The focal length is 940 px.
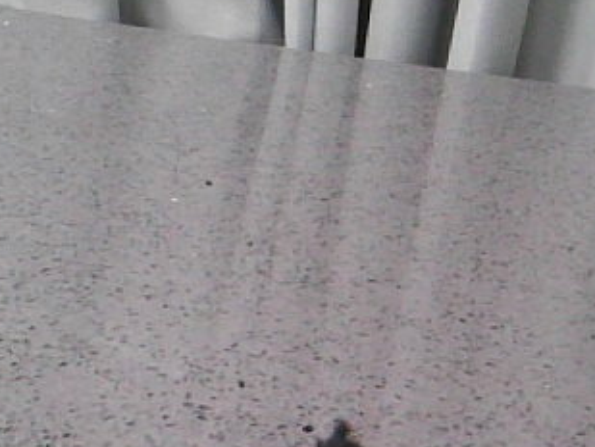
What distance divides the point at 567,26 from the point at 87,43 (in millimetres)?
332

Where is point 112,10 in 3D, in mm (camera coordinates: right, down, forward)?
(-130, -150, 676)

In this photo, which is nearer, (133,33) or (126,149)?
(126,149)

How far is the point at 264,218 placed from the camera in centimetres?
38.8

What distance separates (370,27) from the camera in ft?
2.201

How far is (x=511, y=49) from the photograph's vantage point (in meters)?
0.666

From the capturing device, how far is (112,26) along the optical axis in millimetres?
648

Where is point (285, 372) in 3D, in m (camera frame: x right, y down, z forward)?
(-0.004, 0.045, 0.285)

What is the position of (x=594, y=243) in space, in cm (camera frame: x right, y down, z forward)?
(12.7, 0.9, 40.3)

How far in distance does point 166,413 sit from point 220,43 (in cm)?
41.6

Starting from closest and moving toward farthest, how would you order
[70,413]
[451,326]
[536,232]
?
[70,413] < [451,326] < [536,232]

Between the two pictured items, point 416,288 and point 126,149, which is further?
point 126,149

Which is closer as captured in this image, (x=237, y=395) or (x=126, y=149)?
(x=237, y=395)

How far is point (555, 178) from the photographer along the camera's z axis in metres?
0.472

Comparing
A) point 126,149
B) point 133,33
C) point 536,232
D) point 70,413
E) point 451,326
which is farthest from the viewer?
point 133,33

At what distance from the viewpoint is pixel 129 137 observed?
459 mm

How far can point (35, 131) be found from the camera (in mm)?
450

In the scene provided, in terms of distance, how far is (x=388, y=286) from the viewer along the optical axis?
34.4cm

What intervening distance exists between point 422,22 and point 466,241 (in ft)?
1.025

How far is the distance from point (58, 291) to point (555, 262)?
0.195m

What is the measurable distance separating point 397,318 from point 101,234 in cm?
11.8

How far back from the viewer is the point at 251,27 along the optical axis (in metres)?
0.696
